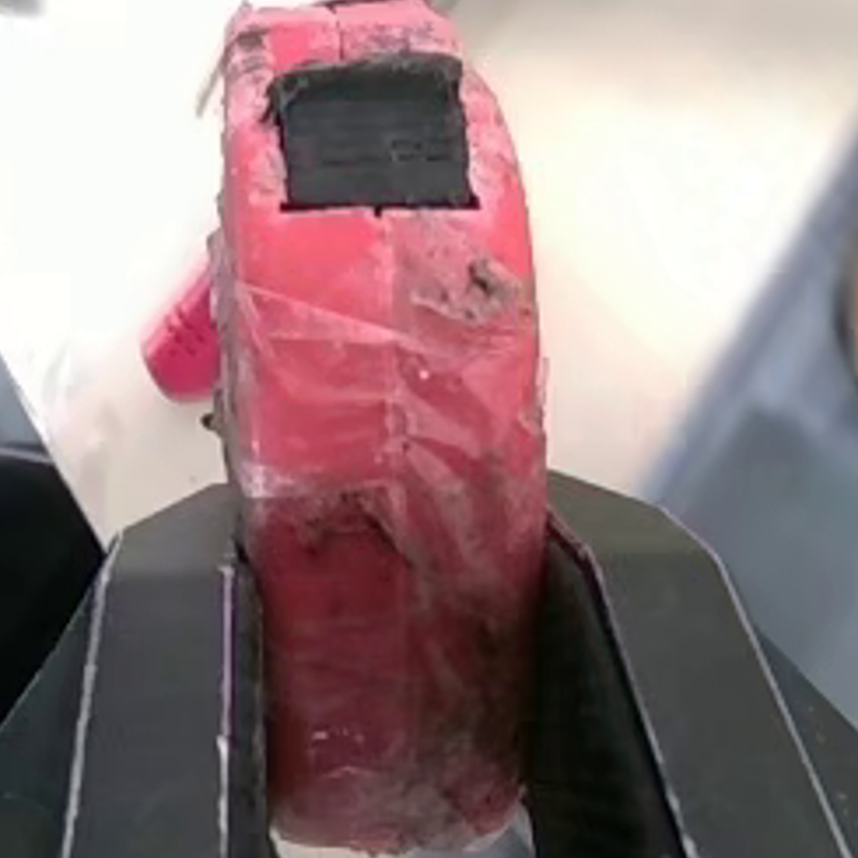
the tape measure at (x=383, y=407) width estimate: 2 cm
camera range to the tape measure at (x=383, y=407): 8 cm
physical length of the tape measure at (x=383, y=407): 6 cm
